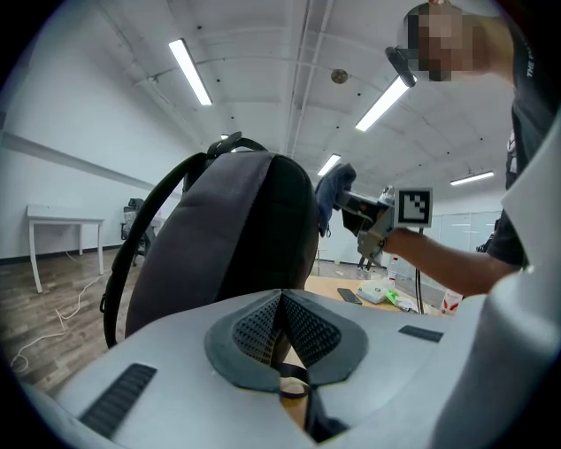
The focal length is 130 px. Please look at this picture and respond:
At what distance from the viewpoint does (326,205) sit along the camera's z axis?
224 millimetres

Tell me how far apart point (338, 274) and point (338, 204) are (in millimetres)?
3973

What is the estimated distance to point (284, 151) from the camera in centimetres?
391.7

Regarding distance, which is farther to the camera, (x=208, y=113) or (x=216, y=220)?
(x=208, y=113)

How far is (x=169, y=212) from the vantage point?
315.0 cm

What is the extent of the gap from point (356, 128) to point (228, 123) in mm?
3202

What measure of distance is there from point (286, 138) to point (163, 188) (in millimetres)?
3848

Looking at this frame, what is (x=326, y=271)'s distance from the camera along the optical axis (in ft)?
12.118

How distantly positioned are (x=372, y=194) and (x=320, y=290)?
5.509m

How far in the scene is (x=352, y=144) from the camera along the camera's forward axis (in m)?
3.222

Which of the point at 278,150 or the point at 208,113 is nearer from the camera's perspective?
the point at 208,113

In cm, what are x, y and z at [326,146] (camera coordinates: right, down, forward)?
(140.6, -236.4, 360.8)

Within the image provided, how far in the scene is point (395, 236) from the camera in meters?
0.196

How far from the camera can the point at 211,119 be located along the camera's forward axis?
8.601 feet

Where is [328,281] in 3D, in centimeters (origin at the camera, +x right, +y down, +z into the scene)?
(32.3, 38.0, 83.0)

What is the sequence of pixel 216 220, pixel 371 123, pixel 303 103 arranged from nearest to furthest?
pixel 216 220 < pixel 371 123 < pixel 303 103

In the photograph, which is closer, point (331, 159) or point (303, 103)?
point (303, 103)

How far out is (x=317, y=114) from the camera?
8.080 ft

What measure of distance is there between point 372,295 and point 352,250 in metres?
5.120

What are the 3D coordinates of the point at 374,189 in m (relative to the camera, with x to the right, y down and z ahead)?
(3.810, -1.400, 4.686)

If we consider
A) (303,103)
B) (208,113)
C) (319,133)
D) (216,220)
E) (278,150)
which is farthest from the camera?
(278,150)

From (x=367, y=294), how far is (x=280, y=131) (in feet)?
12.069

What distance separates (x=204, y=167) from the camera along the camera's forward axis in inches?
8.59
